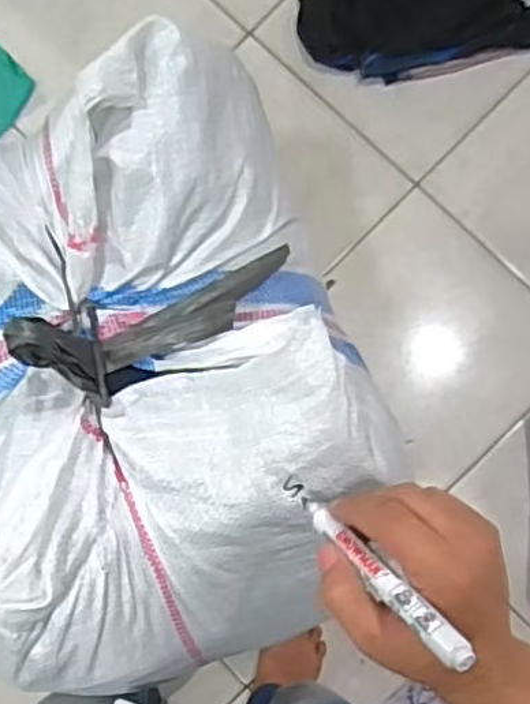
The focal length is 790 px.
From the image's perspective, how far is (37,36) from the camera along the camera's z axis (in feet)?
5.02

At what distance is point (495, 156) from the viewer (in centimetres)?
145.9

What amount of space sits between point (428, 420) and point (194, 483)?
942 mm

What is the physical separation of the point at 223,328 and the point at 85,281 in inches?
3.86

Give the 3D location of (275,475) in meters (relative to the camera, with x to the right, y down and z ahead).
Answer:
(0.006, 0.076, 0.469)

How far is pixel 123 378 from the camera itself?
1.699 feet

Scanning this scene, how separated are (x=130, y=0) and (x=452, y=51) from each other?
0.58 metres

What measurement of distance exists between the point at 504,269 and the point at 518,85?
0.31m

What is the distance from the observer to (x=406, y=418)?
1360 mm

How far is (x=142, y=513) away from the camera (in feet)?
1.61

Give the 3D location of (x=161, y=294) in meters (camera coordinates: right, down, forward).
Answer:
(-0.072, -0.036, 0.554)

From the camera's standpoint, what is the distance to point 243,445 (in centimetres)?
48.0

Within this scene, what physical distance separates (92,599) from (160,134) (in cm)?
29.2

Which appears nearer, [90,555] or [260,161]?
[90,555]

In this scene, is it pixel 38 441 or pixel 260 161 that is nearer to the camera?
pixel 38 441

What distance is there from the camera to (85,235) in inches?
19.51

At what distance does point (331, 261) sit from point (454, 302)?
22.2cm

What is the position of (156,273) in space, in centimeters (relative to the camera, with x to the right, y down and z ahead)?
(-7.3, -4.8, 53.7)

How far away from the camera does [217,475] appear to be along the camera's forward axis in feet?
1.55

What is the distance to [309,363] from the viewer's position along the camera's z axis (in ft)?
1.48
